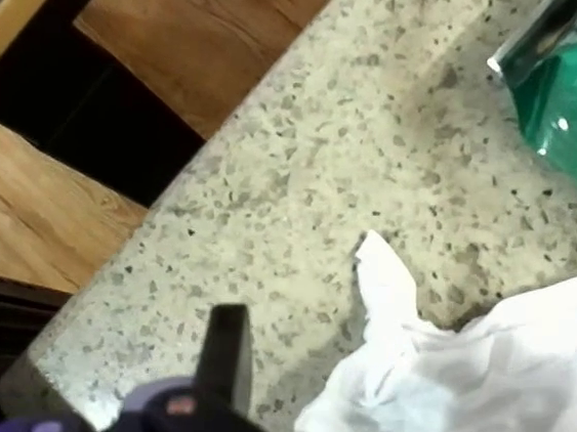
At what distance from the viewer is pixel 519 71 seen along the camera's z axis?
0.656 feet

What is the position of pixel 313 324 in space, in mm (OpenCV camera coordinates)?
(8, 33, 230)

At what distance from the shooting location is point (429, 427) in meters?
0.212

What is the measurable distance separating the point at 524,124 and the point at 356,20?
7.2cm

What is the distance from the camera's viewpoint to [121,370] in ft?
0.791

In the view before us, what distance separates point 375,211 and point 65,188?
103.9 centimetres

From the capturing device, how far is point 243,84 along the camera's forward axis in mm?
1109

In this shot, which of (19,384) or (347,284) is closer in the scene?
(347,284)

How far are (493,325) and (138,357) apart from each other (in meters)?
0.111

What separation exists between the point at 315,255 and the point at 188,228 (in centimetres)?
4.4

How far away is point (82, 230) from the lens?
117.4cm

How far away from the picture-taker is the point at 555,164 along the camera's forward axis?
0.681 feet

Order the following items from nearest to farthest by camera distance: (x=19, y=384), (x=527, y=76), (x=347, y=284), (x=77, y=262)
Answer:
(x=527, y=76), (x=347, y=284), (x=19, y=384), (x=77, y=262)

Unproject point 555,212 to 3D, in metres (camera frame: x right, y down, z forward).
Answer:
(0.079, -0.001, 0.221)

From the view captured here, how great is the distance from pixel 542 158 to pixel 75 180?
1.058m

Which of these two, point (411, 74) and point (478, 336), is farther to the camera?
point (411, 74)

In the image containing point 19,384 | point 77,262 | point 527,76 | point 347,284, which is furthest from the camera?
point 77,262

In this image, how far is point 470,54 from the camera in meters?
0.238

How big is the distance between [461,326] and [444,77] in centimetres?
7.9

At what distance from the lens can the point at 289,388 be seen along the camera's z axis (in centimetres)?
22.7

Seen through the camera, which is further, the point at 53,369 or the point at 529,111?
the point at 53,369

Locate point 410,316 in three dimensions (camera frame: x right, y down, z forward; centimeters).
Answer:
(3.6, 3.0, 22.1)

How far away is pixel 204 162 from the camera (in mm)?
253
